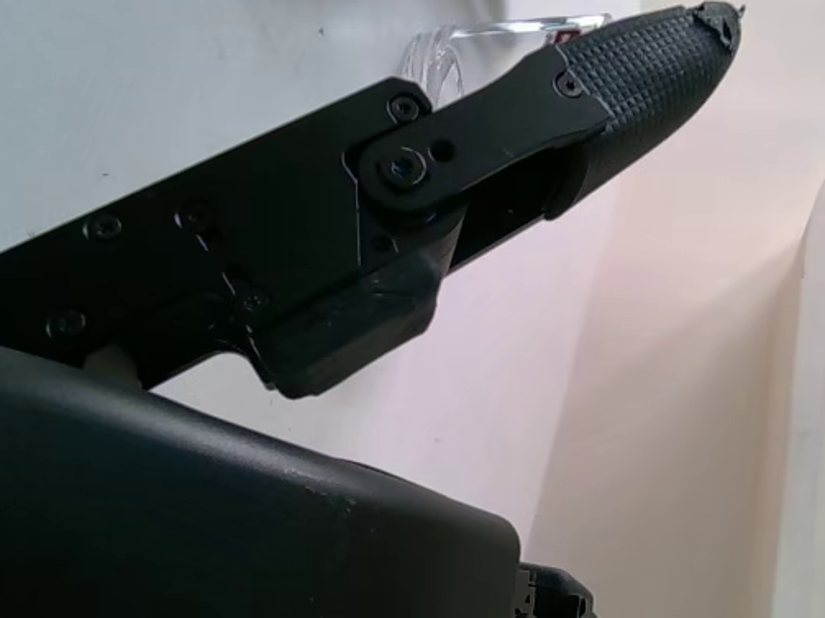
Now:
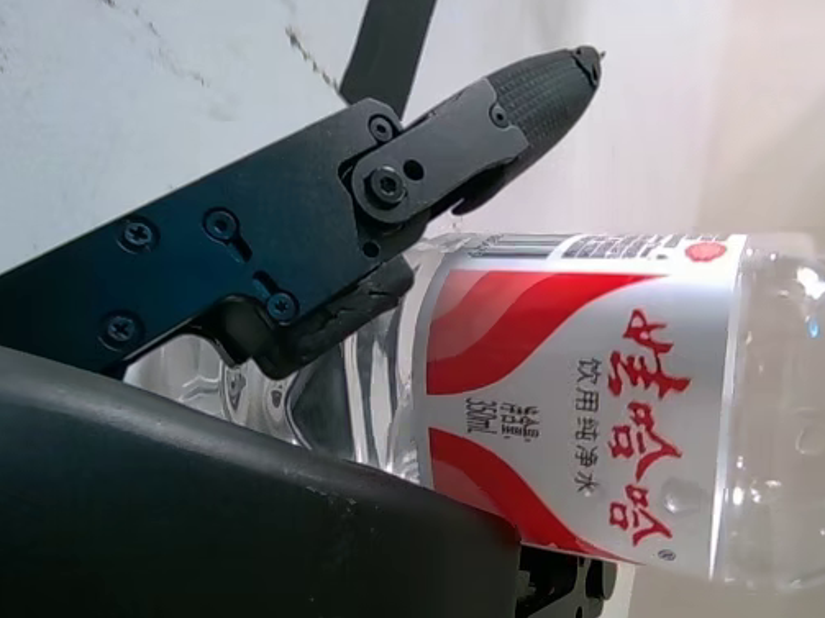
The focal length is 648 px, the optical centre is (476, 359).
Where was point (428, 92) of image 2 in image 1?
hidden
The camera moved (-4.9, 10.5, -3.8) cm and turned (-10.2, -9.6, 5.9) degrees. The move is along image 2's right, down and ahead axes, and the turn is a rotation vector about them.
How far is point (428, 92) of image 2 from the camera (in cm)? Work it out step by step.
Same point in image 1: hidden, so can't triangulate
Depth by eye ≈ 21.9 cm
